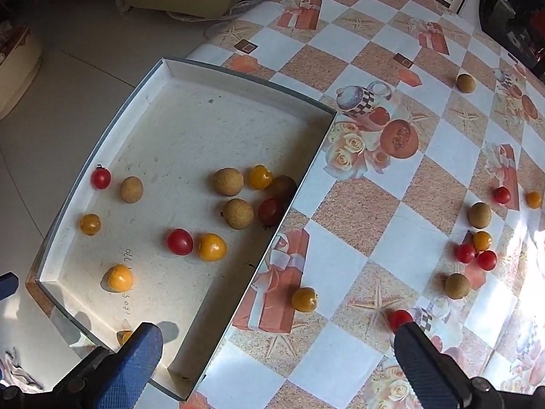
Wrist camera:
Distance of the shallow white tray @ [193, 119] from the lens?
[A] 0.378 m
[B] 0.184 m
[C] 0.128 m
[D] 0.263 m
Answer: D
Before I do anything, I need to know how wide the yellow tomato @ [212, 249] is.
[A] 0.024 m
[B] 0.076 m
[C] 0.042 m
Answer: A
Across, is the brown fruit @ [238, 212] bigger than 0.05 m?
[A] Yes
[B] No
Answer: B
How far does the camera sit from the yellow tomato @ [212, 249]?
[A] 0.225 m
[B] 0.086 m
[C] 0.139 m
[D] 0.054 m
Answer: A
